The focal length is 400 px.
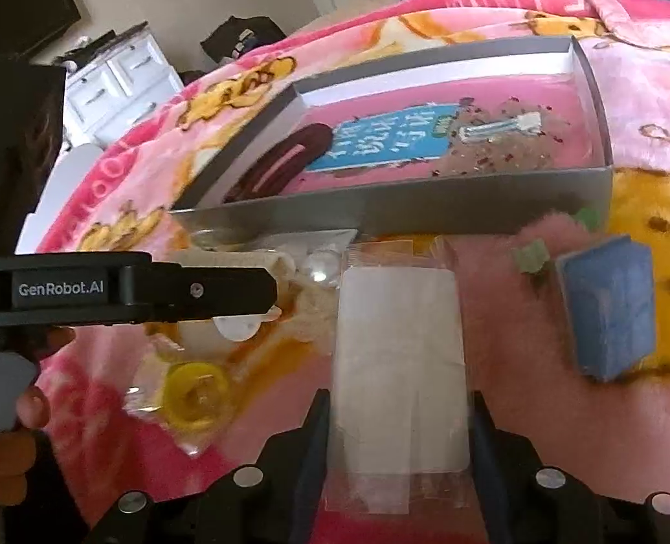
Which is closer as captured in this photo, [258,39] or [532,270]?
[532,270]

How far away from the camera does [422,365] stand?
0.380 feet

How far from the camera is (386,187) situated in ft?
0.640

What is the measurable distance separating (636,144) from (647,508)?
0.228m

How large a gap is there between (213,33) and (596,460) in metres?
2.586

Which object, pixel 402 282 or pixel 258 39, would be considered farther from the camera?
pixel 258 39

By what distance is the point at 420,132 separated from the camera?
0.284 metres

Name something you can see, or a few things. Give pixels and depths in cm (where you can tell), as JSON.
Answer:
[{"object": "small blue box", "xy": [610, 306], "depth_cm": 10.0}, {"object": "clear sleeve", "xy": [399, 370]}]

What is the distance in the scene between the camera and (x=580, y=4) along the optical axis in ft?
1.128

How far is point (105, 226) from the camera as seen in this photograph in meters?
0.485

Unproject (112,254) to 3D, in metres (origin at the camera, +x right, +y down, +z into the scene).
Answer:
(-0.066, -0.006, 0.104)

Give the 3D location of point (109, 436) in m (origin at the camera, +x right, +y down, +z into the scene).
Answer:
(-0.144, 0.096, 0.203)

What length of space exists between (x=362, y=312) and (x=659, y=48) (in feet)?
1.429

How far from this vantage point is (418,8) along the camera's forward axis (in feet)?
1.740

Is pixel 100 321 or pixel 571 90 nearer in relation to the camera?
pixel 100 321

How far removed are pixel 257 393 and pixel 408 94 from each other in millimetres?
305

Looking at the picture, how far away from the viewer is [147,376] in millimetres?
203

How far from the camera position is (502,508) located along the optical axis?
64 millimetres
